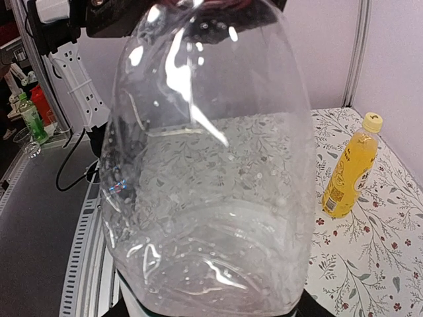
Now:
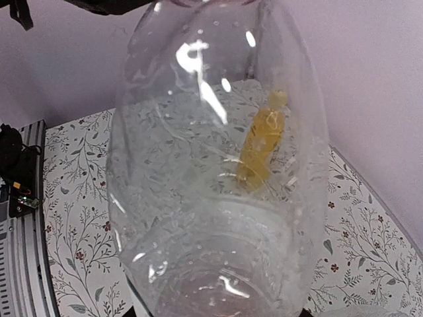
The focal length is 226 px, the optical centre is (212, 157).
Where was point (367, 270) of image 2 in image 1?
out of view
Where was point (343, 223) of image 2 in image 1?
[416, 263]
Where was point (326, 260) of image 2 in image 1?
[391, 297]
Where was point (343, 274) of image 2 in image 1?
[404, 315]
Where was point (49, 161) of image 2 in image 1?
[148, 157]
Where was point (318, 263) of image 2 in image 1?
[383, 298]
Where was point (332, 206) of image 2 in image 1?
[408, 244]
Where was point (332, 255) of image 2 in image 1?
[398, 293]
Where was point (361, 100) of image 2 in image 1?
out of view
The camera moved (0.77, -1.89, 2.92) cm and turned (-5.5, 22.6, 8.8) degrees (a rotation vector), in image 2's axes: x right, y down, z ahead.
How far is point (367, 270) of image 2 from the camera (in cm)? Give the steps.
Match in image 1: out of view, so can't triangulate
Estimated depth ≈ 33.6 cm
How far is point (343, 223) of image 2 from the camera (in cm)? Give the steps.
Match in image 1: (416, 263)
Lens distortion: too large to triangulate
Estimated depth ≈ 40.8 cm
